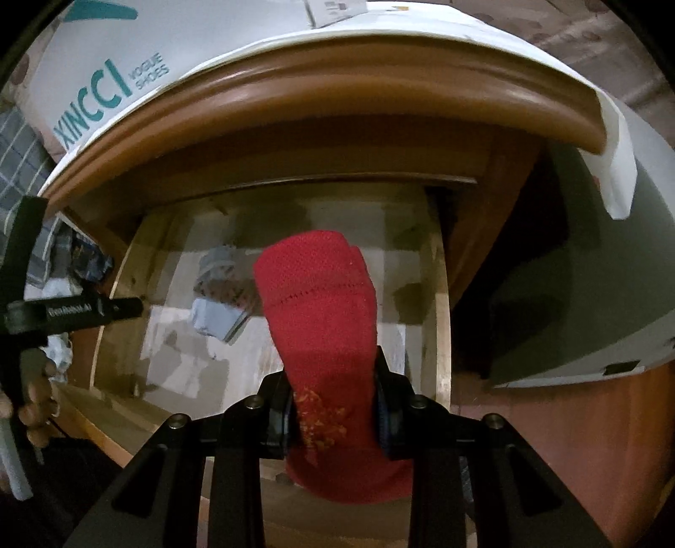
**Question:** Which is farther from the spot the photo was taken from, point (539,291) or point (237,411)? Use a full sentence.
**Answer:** Seen from the camera, of point (539,291) and point (237,411) the further one is point (539,291).

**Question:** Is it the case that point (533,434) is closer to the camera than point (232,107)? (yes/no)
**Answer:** no

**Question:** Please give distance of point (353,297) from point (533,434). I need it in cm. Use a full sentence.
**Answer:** Measured in 3D, the distance from point (353,297) to point (533,434) is 55.0 cm.

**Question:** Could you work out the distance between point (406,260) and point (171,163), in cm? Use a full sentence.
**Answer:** The vector from point (406,260) to point (171,163) has a length of 23.3 cm.

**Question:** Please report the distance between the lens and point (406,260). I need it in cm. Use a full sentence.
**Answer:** Point (406,260) sits 26.7 cm from the camera.

